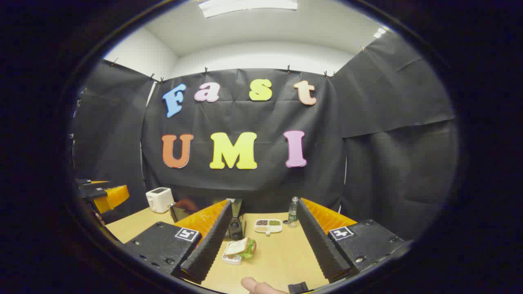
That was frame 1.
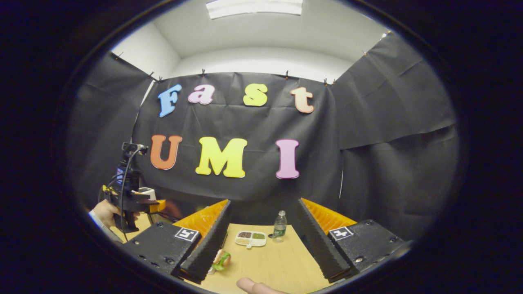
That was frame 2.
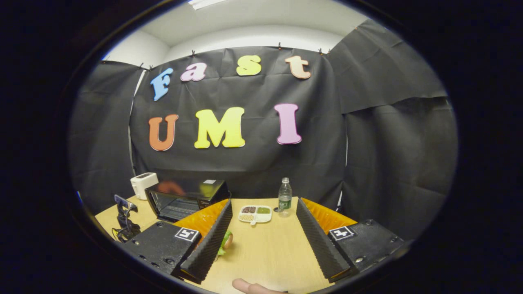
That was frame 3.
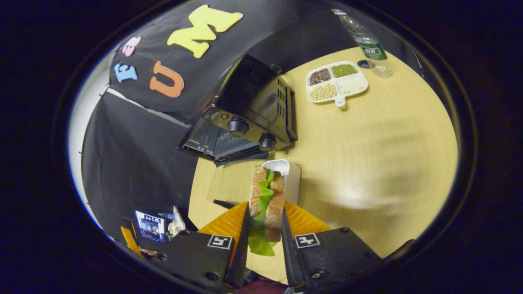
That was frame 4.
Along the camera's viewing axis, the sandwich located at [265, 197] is 115 millimeters out.
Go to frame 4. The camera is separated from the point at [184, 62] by 447 millimeters.
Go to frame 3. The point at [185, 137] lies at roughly 814 millimeters from the camera.
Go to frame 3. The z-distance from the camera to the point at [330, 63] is 801 millimeters.
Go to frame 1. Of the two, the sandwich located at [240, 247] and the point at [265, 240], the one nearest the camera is the sandwich located at [240, 247].
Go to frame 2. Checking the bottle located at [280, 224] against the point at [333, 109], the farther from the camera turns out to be the point at [333, 109].
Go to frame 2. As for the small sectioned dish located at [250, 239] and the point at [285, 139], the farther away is the point at [285, 139].
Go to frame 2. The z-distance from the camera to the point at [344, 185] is 831 millimeters.
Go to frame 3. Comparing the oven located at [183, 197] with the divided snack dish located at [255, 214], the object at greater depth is the divided snack dish.
